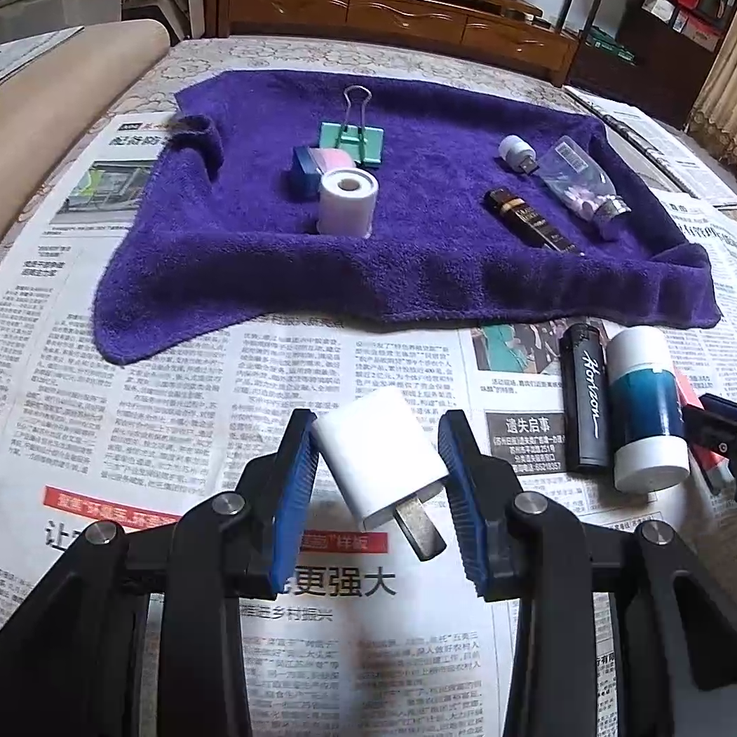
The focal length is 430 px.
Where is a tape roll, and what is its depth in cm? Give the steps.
Position in the image: (347, 197)
Edge pixels: (320, 200), (374, 203)
Size in the image = √((374 - 320)² + (203 - 200)²) = 54 px
True size ≈ 2.7 cm
Distance from the camera = focal length · true size / size in the image = 430 · 2.7 / 54 = 21.5 cm
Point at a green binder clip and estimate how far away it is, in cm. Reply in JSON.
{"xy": [358, 140], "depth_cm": 26.9}
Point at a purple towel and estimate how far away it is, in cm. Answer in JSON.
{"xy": [218, 247], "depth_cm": 16.7}
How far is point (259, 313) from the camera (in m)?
0.190
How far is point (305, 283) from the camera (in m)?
0.182
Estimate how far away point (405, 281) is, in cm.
18.4
